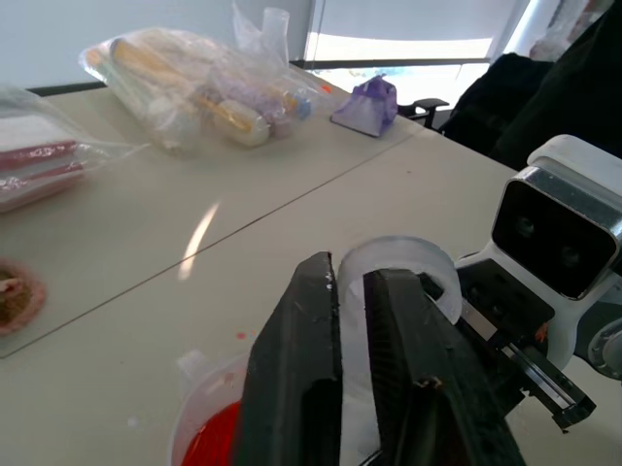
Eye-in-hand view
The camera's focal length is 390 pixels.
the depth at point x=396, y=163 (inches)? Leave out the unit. 23.8
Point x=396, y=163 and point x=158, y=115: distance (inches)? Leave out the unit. 13.8
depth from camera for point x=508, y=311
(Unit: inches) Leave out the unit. 6.1
